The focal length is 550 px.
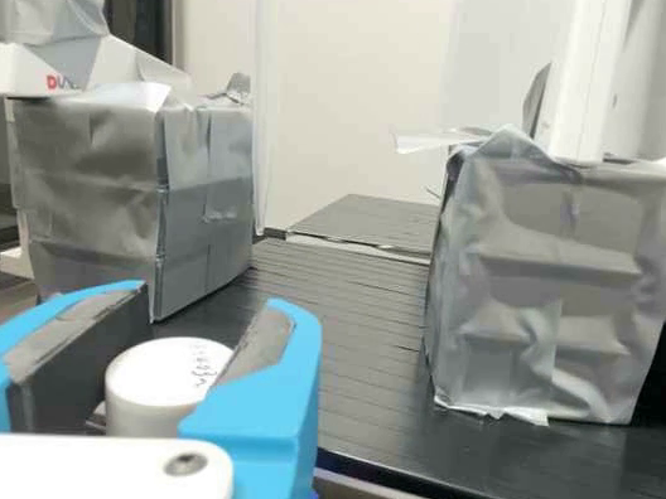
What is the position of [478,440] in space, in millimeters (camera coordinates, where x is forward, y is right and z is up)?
(218, 59, -77)

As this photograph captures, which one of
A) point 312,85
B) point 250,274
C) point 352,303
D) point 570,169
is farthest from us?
point 312,85

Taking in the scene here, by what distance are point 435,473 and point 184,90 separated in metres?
0.295

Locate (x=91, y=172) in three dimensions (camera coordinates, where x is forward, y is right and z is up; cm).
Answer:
(28.9, -12.2, 3.9)

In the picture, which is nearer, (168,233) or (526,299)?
(526,299)

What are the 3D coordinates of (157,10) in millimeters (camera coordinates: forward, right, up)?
(1100, -336, 459)

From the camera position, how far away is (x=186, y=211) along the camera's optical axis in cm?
30.0

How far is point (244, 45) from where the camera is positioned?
109.9 cm

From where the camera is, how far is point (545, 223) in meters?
0.216

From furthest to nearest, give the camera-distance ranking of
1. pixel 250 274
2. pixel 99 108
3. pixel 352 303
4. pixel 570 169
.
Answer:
pixel 250 274
pixel 352 303
pixel 99 108
pixel 570 169

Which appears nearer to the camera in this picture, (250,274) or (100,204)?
(100,204)

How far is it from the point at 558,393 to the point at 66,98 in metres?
0.273

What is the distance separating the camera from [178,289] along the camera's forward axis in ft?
1.017

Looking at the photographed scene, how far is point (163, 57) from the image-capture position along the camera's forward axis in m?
1.122

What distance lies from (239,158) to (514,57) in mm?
190

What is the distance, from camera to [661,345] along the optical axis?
0.247 meters

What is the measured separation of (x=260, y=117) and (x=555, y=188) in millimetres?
133

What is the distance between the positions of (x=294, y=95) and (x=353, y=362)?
0.889 m

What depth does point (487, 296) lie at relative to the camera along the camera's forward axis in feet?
0.743

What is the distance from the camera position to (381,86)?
40.35 inches

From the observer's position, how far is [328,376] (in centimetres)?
26.0

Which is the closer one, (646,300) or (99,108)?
(646,300)

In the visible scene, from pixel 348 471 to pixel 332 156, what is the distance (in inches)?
36.36
